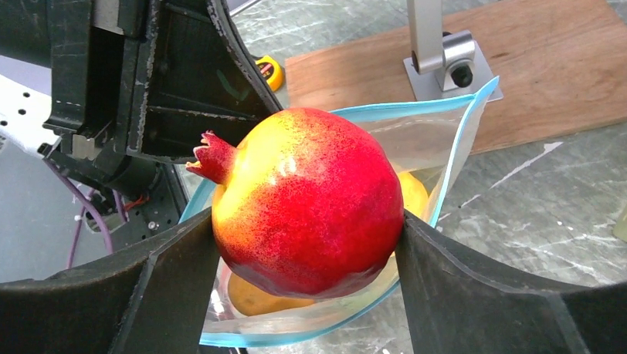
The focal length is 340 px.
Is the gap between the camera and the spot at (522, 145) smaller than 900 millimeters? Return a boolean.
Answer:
true
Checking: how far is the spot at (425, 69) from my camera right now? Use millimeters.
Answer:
385 millimeters
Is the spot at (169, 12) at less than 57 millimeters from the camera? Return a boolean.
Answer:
false
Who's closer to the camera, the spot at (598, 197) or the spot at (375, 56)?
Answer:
the spot at (598, 197)
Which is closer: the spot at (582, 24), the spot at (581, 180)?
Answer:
the spot at (581, 180)
